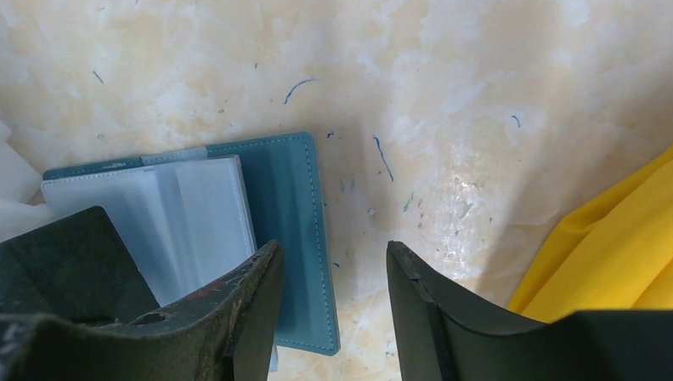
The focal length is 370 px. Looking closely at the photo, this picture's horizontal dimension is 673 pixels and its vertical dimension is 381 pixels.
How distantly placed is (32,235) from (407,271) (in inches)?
5.97

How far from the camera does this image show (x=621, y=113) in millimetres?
169

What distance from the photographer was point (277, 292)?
0.132 m

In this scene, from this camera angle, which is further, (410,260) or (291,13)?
(291,13)

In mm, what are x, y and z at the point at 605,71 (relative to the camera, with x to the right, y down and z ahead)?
(125, -56, 167)

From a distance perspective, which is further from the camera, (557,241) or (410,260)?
(557,241)

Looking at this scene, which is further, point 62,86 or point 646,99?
point 62,86

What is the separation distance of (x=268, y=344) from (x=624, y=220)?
0.449ft

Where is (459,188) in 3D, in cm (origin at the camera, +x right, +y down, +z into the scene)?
(6.2, -0.1, 18.4)

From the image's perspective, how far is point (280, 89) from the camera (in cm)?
18.4

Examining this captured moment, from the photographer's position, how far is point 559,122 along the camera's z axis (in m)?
0.173

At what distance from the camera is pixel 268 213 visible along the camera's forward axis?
0.544 feet

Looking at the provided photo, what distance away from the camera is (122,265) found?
0.588 feet

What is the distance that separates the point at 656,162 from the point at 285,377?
0.737 feet

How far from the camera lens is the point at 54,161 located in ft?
0.667

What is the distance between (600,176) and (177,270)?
21.6cm

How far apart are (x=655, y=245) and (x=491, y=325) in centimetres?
9.5

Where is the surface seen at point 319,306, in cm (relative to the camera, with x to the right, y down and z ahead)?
(-0.7, 5.2, 16.5)

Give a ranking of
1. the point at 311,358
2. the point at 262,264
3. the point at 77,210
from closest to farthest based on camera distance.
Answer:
the point at 262,264
the point at 77,210
the point at 311,358

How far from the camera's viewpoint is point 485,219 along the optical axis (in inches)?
7.31

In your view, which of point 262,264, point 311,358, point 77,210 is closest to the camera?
point 262,264

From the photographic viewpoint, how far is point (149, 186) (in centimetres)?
18.0

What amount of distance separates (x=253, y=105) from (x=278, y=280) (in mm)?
95
